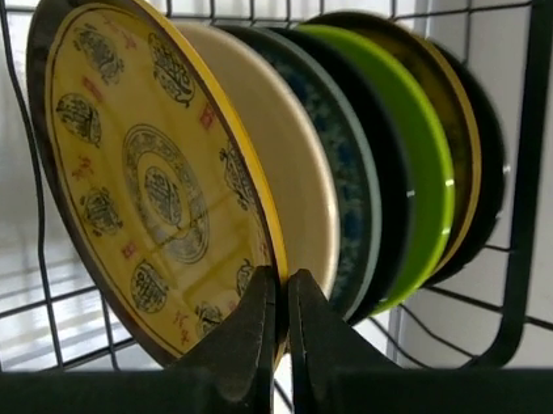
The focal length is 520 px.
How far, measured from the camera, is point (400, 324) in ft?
1.782

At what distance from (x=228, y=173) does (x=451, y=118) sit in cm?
11.7

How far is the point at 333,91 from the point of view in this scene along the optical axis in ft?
0.627

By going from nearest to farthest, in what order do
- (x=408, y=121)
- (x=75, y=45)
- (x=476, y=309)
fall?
(x=75, y=45) < (x=408, y=121) < (x=476, y=309)

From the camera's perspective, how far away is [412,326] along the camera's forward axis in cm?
55.9

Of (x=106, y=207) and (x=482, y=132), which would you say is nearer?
(x=106, y=207)

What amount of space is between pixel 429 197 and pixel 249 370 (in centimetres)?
15.7

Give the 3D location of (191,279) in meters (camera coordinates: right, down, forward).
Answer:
(-0.031, 0.027, 0.191)

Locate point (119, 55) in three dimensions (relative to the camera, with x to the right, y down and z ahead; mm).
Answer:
(-52, -50, 171)

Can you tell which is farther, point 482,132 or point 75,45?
point 482,132

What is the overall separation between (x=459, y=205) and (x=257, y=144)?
0.102 meters

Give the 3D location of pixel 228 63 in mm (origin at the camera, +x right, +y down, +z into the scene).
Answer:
(-17, -51, 182)

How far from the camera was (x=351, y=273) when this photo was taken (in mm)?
197

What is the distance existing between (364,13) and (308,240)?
0.129 m

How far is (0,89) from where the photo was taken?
0.757ft

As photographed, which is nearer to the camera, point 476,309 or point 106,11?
point 106,11

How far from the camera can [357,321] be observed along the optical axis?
8.59 inches

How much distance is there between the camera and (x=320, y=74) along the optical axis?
193 millimetres

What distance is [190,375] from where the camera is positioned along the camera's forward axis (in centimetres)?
3.5

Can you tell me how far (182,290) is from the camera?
0.197m

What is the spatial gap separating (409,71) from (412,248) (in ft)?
0.258

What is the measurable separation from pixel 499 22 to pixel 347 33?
272 millimetres

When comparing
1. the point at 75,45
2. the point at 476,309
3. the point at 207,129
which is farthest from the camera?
the point at 476,309
